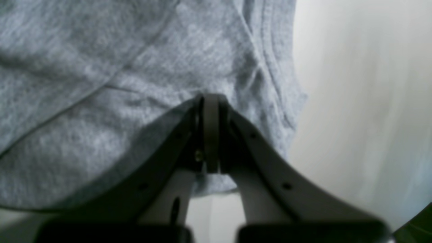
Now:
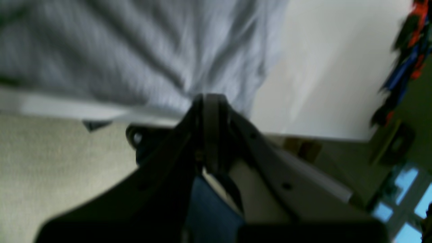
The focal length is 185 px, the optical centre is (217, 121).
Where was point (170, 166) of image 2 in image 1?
on the gripper
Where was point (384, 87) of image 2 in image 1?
out of view
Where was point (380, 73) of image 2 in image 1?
out of view
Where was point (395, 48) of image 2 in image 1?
out of view
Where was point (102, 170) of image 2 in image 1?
out of view
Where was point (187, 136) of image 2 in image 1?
on the gripper
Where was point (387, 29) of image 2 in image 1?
out of view
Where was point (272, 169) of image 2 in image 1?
on the gripper
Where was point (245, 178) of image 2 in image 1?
on the gripper
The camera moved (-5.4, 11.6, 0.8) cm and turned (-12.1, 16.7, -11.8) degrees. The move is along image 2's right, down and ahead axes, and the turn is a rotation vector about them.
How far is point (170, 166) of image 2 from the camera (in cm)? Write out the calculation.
Match in image 1: it moves with the camera, so can't triangulate
Depth ~ 6.7 cm
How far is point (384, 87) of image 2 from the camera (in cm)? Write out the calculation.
Match in image 1: out of view, so can't triangulate
Depth ~ 43.5 cm
